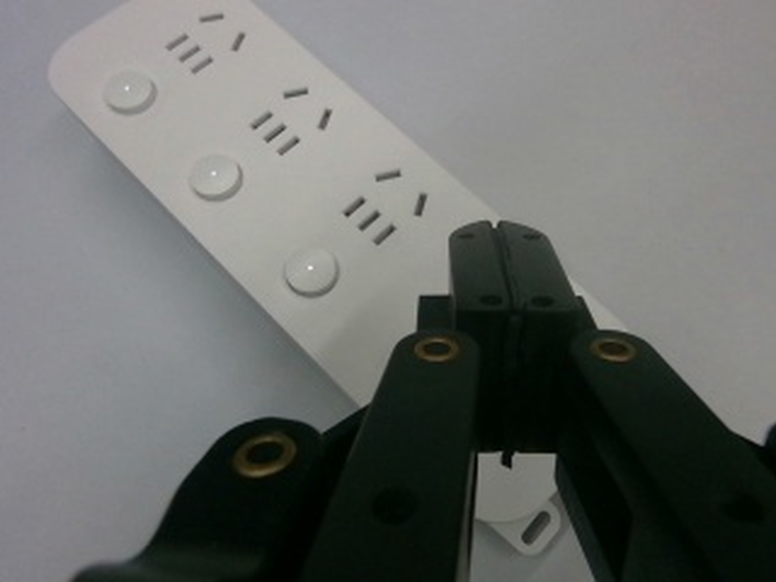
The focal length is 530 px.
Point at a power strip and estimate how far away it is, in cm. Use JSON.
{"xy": [316, 202], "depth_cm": 15.6}
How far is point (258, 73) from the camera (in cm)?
16.9
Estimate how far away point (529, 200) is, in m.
0.195
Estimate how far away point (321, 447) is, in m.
0.064
